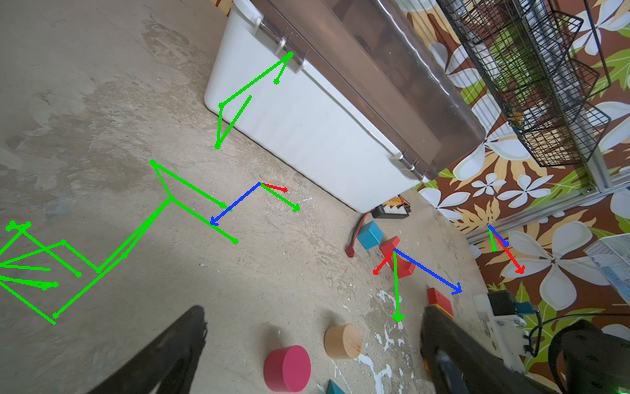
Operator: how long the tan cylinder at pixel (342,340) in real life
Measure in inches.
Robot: roughly 1.7 inches
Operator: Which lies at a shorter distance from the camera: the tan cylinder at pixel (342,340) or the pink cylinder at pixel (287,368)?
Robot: the pink cylinder
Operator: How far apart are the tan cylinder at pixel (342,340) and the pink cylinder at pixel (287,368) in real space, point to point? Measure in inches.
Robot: roughly 2.8 inches
